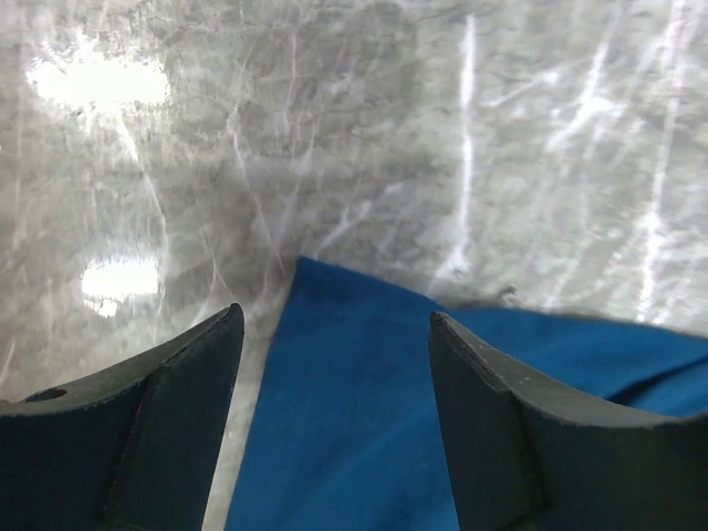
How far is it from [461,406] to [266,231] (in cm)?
9.9

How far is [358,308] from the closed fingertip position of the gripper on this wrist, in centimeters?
3.4

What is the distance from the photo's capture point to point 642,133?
20.0cm

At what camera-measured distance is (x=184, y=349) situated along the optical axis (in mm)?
103

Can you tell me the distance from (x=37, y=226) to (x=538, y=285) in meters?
0.214

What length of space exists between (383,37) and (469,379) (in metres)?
0.122

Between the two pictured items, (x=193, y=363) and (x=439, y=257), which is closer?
(x=193, y=363)

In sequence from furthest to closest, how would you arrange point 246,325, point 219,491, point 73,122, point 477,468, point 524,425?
point 219,491
point 246,325
point 73,122
point 477,468
point 524,425

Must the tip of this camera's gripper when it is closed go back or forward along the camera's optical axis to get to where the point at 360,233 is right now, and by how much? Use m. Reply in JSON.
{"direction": "forward", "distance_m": 0.030}

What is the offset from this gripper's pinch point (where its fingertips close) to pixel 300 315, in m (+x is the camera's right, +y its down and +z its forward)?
(-0.016, 0.002, 0.030)

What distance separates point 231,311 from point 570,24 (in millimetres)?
171

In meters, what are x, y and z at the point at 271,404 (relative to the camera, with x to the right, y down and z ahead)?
(-0.036, 0.061, 0.194)

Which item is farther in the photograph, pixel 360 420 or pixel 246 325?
pixel 360 420

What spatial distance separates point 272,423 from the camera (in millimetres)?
198

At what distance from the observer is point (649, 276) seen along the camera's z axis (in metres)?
0.238

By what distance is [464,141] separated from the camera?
177 mm

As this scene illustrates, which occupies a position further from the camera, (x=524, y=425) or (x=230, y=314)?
(x=230, y=314)

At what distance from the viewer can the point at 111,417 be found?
70 mm

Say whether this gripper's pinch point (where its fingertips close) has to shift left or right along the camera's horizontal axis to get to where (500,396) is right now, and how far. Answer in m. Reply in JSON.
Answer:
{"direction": "right", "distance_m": 0.033}

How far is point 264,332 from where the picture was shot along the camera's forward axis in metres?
0.183

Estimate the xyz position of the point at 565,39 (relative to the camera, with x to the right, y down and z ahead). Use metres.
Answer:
(0.086, -0.092, 0.173)

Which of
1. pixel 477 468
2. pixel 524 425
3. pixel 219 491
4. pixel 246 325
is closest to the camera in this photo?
pixel 524 425

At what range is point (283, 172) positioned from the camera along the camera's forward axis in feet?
0.528

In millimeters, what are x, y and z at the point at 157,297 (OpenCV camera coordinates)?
(-75, 11, 165)

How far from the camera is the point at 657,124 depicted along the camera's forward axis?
0.201 m

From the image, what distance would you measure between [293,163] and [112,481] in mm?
118

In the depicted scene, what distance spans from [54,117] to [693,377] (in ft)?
1.172
